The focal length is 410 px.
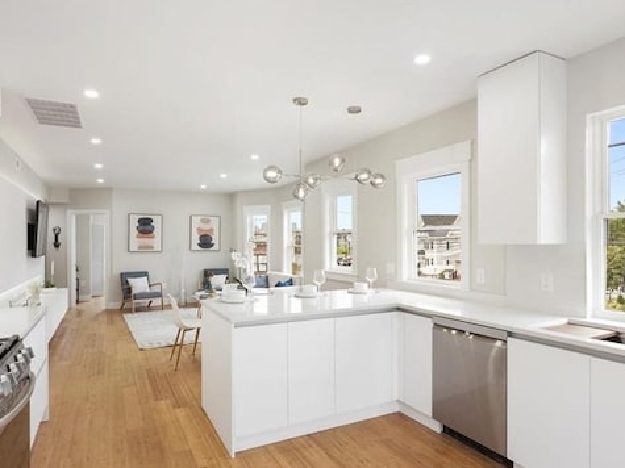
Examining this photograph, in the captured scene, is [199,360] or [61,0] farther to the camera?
[199,360]

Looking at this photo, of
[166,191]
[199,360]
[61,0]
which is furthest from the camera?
[166,191]

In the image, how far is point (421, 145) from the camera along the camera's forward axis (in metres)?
4.07

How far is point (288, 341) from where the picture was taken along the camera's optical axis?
9.40 ft

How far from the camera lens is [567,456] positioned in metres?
2.13

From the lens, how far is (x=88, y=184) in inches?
336

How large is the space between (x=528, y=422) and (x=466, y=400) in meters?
0.44

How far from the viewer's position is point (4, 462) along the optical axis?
66.5 inches

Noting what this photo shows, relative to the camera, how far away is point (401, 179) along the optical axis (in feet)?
14.2

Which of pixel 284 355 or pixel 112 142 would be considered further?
pixel 112 142

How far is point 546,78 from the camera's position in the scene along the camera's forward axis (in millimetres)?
2696

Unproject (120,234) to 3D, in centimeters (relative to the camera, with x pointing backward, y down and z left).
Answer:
(-904, 2, 424)

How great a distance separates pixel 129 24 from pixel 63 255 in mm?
8163

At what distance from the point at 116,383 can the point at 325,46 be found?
3751 mm

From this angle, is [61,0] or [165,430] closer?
[61,0]

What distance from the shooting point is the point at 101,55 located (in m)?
2.73

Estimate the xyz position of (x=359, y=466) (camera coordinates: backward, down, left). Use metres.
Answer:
(-2.57, 1.49, -0.31)

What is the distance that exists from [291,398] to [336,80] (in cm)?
239

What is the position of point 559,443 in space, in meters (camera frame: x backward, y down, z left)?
(-2.17, 1.14, -1.35)

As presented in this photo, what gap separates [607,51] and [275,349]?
290cm

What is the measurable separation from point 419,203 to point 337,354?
6.39ft

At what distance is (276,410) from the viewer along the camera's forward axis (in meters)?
2.83

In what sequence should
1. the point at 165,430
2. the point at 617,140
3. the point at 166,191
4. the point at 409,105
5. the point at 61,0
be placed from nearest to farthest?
the point at 61,0
the point at 617,140
the point at 165,430
the point at 409,105
the point at 166,191
